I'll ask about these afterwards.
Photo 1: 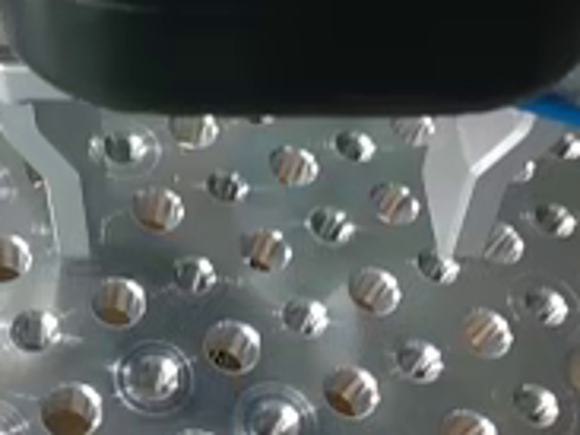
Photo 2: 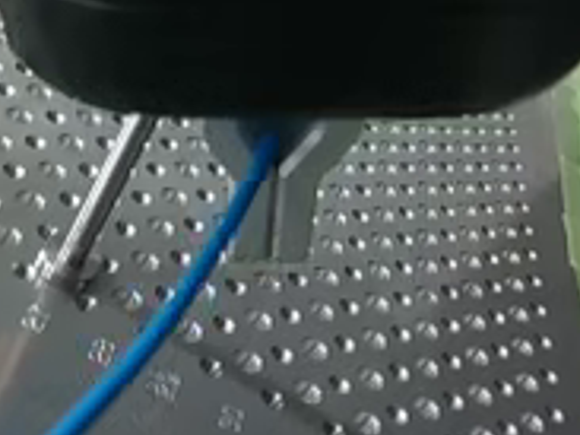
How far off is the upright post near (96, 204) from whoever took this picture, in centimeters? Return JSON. {"result_cm": 26.0}
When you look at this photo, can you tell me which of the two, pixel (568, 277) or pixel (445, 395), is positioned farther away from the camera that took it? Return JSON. {"result": "pixel (568, 277)"}
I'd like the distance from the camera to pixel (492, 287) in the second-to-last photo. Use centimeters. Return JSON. {"result_cm": 17.7}
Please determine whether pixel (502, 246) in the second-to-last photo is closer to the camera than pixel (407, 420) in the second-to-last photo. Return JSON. {"result": false}
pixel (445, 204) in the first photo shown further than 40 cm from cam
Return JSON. {"result": false}
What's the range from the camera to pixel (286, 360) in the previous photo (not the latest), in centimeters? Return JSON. {"result_cm": 15.8}
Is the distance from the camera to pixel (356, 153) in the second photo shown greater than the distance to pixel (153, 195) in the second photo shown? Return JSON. {"result": true}
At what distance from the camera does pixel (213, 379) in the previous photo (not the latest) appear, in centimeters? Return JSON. {"result_cm": 15.3}
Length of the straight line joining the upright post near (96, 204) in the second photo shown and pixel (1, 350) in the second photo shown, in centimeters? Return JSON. {"result_cm": 4.7}
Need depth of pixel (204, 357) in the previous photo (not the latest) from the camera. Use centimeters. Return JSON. {"result_cm": 15.5}
